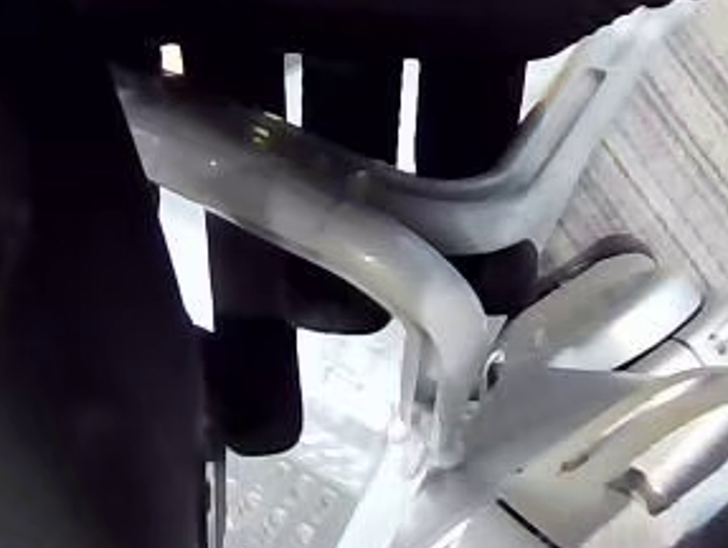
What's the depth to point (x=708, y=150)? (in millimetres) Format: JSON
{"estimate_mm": 592}

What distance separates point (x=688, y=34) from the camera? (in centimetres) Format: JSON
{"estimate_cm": 57.8}

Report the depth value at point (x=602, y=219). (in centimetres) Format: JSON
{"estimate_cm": 61.6}

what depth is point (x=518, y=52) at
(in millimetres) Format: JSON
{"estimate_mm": 71}

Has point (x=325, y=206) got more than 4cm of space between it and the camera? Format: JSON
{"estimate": true}

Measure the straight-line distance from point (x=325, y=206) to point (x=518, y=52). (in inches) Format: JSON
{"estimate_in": 1.1}

